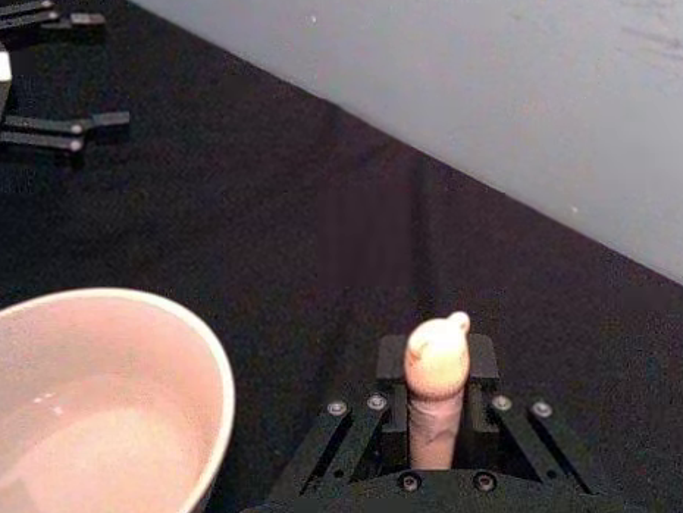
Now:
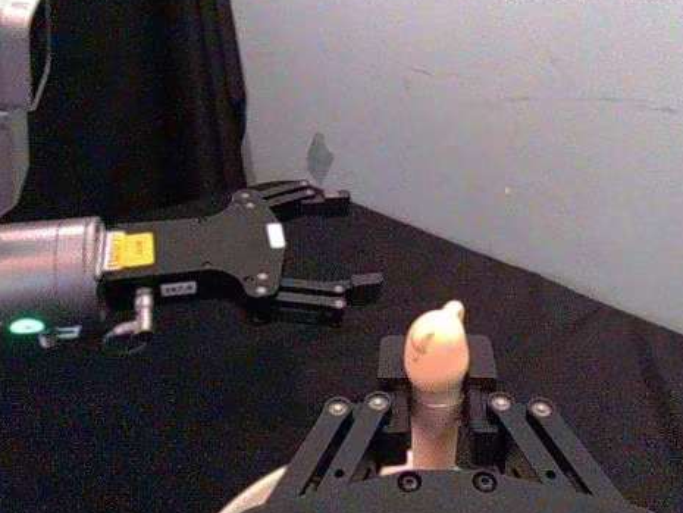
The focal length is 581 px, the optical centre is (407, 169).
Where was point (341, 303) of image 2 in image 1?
[78, 145]
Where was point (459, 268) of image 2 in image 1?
[256, 95]
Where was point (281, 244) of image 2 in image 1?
[6, 77]
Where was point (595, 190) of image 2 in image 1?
[394, 27]
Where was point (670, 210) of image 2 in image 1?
[458, 55]
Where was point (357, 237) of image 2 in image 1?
[159, 58]
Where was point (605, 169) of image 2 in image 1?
[404, 7]
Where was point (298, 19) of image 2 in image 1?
out of view
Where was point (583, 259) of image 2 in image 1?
[381, 95]
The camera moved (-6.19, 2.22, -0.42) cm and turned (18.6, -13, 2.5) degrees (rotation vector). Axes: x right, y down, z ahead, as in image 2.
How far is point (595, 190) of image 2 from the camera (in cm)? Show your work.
Same point in image 1: (394, 27)
Lens distortion: small
Without the rotation = (394, 27) rotated by (-18.6, 13, -2.5) degrees = (525, 216)
Disparity in x = 525 − 595 = -70 px
Pixels from centre = 525 − 407 = 118 px
Depth = (focal length × move right − pixels from centre × move ahead) / disparity = (581 × (-6.19) − 118 × (-0.42)) / (-70) = (-3596.39 − (-49.56)) / (-70) = -3546.83 / (-70) = 50.7 cm
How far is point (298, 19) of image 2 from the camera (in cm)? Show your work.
Same point in image 1: out of view, so can't triangulate
Depth ≈ 78.2 cm
